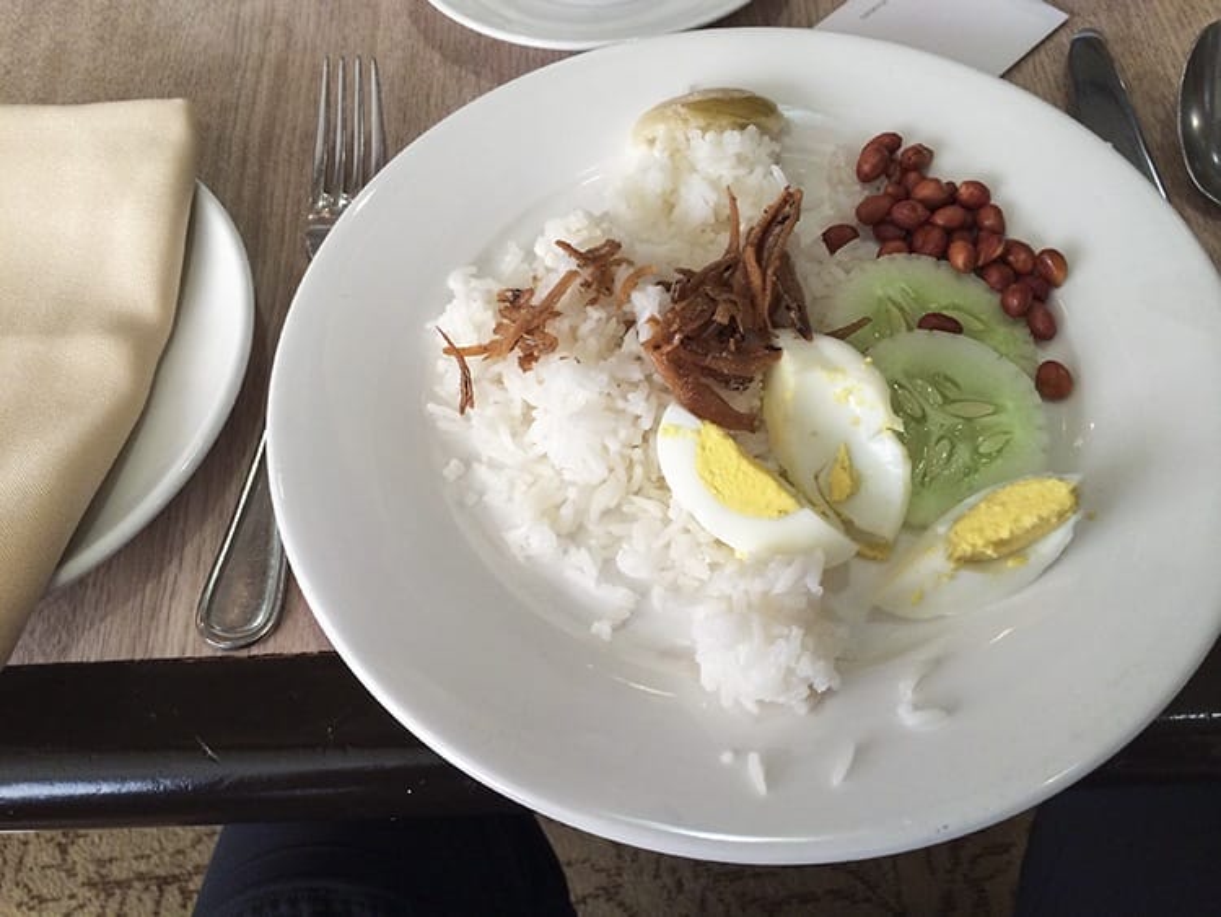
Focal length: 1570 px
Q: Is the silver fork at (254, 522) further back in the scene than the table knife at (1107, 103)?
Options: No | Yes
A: No
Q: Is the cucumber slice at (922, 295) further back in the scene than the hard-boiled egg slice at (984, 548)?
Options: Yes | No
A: Yes
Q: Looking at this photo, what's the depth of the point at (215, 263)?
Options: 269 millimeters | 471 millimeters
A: 471 millimeters
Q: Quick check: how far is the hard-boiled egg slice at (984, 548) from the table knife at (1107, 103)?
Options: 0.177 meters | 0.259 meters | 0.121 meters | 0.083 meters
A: 0.177 meters
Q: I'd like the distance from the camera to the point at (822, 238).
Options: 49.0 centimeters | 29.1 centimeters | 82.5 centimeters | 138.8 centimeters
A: 49.0 centimeters
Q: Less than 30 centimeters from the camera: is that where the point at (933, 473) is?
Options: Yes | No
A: No
